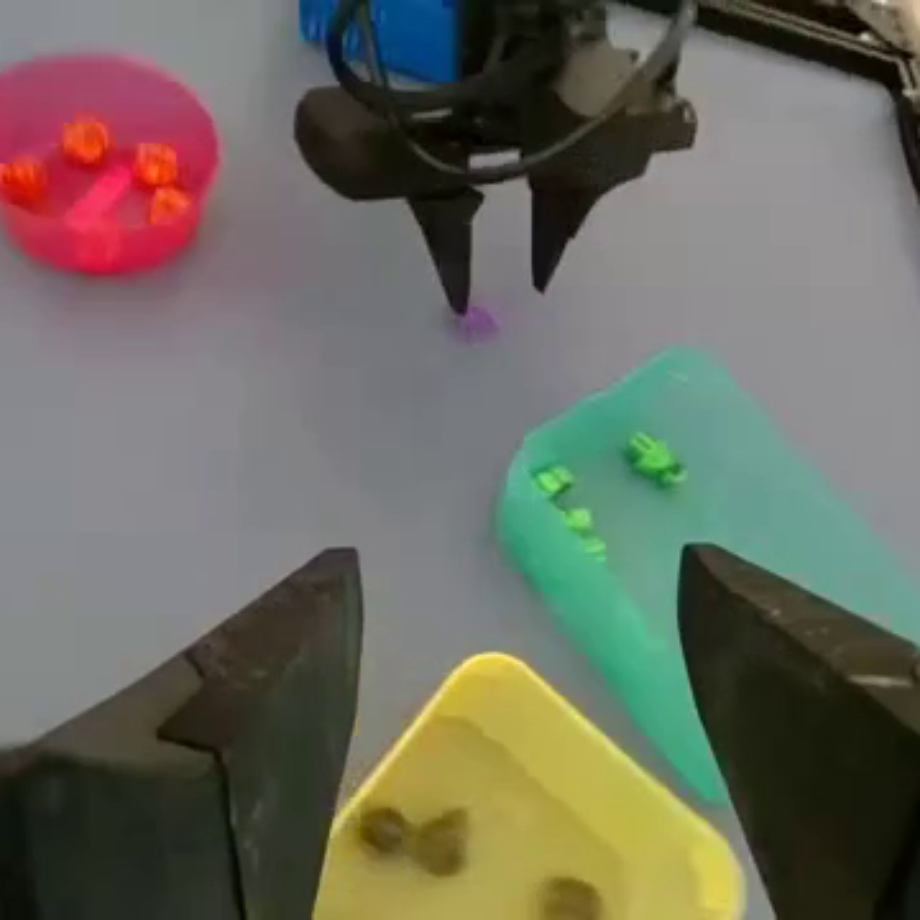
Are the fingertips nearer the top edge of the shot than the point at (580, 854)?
Yes.
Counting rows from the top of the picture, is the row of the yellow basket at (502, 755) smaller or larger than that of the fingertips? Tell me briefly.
The row number is larger for the yellow basket at (502, 755).
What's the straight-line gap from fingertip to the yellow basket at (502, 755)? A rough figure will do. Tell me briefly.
Distance from the fingertips to the yellow basket at (502, 755): 0.27m.
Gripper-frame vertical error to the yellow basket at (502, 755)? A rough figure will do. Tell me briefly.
Go 0.19m down.
